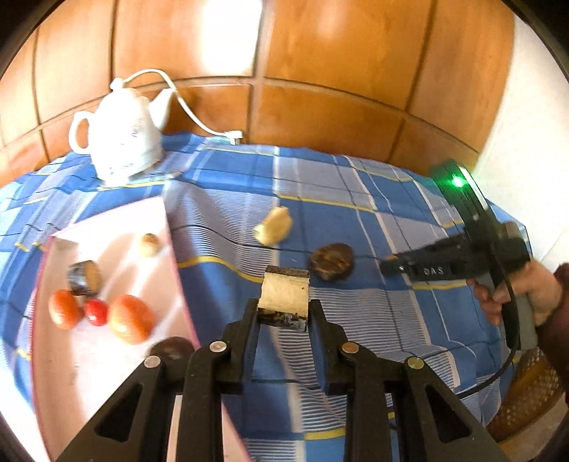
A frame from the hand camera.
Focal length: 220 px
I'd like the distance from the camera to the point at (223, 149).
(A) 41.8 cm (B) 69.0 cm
A
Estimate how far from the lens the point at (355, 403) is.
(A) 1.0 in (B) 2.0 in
B
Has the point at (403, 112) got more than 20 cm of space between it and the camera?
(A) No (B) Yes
B
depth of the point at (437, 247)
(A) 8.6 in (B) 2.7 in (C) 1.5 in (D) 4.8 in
A
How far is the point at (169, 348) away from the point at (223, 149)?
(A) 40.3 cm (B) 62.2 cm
A
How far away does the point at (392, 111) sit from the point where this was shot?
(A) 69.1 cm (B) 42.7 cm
B
